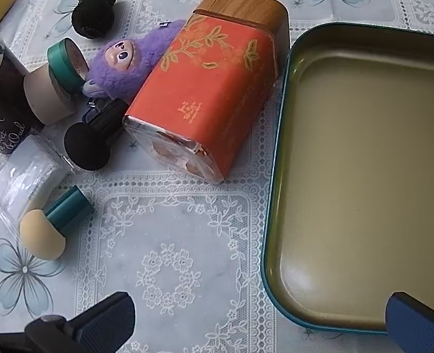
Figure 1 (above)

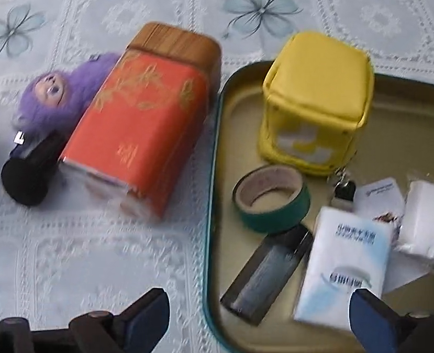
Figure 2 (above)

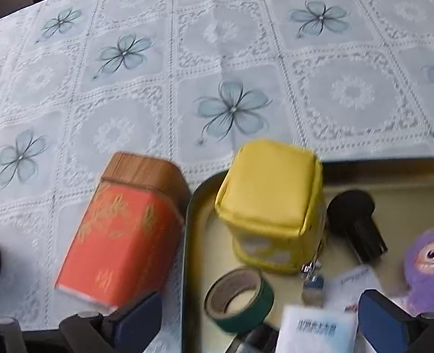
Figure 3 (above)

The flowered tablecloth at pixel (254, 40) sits forty-four centimetres from the camera.
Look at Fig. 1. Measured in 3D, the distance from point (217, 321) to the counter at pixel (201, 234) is six centimetres.
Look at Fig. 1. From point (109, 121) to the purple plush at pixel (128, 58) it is five centimetres.
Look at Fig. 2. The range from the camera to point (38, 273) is twenty-five centimetres.
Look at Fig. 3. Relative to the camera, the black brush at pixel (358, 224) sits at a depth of twenty-eight centimetres.
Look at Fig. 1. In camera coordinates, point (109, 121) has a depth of twenty-eight centimetres.
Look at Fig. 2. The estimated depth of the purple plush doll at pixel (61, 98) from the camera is twenty-seven centimetres.
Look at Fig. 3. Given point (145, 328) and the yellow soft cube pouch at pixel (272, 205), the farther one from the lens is the yellow soft cube pouch at pixel (272, 205).
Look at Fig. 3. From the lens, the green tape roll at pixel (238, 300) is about twenty-seven centimetres away.
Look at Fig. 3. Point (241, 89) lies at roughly forty centimetres from the camera.
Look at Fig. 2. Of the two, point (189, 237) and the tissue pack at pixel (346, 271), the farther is point (189, 237).
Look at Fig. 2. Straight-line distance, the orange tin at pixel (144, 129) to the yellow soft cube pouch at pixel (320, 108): ten centimetres.
